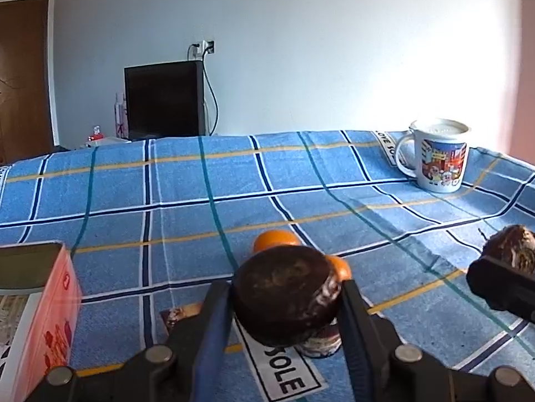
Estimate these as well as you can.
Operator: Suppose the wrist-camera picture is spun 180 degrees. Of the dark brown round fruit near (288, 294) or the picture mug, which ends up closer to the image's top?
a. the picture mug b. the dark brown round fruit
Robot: b
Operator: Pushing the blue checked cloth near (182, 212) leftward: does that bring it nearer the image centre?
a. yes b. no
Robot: b
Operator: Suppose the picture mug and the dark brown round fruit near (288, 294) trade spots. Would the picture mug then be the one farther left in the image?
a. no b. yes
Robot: b
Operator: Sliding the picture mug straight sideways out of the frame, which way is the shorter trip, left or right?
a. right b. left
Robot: a
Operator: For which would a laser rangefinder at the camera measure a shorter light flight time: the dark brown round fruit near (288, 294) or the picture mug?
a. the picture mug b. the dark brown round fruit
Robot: b
